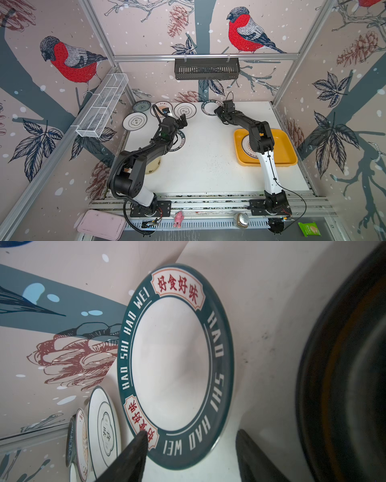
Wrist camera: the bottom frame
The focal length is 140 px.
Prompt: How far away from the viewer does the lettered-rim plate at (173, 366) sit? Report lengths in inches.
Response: Depth: 5.5 inches.

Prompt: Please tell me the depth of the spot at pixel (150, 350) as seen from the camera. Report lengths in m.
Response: 0.166 meters, roughly.

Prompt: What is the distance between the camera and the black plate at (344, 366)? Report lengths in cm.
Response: 5.3 centimeters or so.

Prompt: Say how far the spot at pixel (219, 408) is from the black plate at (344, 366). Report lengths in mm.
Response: I get 65 millimeters.

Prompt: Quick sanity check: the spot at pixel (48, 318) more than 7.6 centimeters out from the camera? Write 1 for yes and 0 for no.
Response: 1

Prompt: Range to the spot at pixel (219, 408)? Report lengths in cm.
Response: Roughly 9.3 centimeters from the viewpoint.

